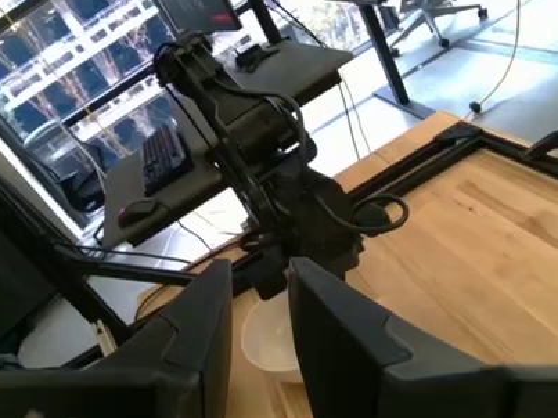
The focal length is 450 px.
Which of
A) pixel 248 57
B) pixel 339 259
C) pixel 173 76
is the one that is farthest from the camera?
pixel 248 57

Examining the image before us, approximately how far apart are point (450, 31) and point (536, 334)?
3.490 metres

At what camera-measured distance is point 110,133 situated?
3695 mm

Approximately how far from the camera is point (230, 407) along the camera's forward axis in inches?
25.00

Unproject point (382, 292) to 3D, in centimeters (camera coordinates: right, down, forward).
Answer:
(14.8, 12.2, 68.3)

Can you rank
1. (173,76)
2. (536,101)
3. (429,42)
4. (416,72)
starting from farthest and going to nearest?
(429,42), (416,72), (536,101), (173,76)

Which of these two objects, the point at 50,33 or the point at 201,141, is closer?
the point at 201,141

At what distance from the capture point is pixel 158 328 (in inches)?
2.67

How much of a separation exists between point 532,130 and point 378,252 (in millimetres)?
1834

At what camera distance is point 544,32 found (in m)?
2.881

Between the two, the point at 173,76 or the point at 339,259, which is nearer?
the point at 339,259

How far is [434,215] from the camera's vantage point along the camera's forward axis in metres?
0.762

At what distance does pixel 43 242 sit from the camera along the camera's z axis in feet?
2.200

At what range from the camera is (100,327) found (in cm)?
76.5

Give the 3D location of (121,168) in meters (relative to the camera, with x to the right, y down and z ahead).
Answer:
(-0.610, -0.157, 1.671)

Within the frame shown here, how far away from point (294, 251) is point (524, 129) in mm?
2123

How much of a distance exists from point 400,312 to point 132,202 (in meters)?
0.886

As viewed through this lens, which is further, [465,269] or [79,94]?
[79,94]

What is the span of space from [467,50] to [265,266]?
311.9 centimetres

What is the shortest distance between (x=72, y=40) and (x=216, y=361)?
3926 mm

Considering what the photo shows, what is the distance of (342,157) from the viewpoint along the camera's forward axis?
2.846m

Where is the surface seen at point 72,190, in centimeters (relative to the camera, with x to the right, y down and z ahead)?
(-163.8, -14.7, 339.1)

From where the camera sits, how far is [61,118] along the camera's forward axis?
357.5 cm
